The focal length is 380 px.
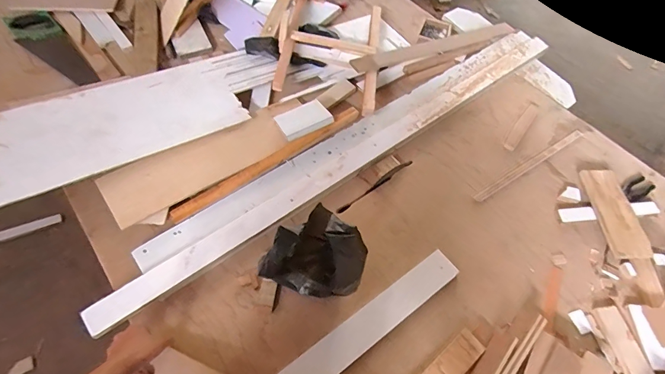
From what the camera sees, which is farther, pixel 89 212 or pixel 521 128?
pixel 521 128

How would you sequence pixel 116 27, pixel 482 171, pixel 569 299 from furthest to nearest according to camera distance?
pixel 116 27, pixel 482 171, pixel 569 299

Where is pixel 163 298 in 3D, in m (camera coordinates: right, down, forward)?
(-0.325, 0.215, 0.725)

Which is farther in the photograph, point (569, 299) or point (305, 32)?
point (305, 32)

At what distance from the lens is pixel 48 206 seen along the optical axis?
153.1 centimetres

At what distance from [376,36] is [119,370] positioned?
3.501 ft

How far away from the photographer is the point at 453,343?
2.331 feet

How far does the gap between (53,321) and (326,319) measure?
1.228m

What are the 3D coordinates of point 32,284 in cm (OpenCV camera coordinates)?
(-113.6, 37.2, 142.6)

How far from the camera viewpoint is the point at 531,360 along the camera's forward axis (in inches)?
26.36

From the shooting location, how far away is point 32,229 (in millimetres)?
1525

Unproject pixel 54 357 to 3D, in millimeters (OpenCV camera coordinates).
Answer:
(-984, 606, 1333)

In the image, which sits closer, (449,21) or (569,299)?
(569,299)

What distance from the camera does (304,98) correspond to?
1.029 metres

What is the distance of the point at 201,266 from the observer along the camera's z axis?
2.443 feet

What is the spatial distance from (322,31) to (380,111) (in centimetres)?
34.5

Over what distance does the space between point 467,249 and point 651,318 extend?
0.363 meters

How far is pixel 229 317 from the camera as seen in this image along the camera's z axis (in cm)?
72.4

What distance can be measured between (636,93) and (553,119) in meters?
1.729

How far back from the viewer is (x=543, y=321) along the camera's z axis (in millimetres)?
700

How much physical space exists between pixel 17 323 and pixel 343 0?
165.0 cm

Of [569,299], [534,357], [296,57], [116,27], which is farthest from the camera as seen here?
[116,27]

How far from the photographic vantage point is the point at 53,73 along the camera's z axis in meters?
1.063
